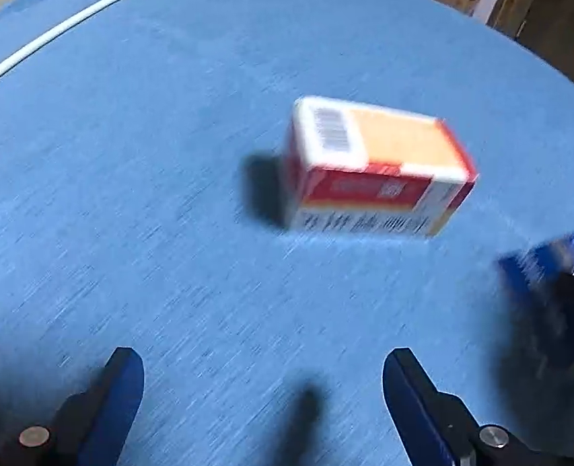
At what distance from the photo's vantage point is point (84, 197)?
18.2cm

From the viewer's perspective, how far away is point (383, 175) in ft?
0.541

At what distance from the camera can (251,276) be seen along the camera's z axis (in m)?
0.174

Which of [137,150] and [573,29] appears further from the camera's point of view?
[573,29]

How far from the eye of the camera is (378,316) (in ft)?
0.572

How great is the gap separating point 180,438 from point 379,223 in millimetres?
129

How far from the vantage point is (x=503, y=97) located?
0.351m

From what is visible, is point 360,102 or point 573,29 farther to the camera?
point 573,29

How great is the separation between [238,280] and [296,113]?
0.077 m

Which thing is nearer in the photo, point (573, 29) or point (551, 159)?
point (551, 159)

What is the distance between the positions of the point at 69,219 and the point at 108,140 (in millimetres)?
58

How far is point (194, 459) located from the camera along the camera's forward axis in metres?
0.124

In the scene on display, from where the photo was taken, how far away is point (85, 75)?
0.798 feet

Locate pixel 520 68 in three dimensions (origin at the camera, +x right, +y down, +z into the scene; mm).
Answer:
(295, -207, 429)

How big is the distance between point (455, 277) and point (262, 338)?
105mm

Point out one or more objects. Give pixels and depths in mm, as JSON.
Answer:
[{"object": "thin white stick", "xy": [73, 21], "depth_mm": 289}]

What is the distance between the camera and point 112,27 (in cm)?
29.3

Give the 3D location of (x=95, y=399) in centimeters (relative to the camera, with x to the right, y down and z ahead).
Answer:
(-4.3, 3.8, 8.1)
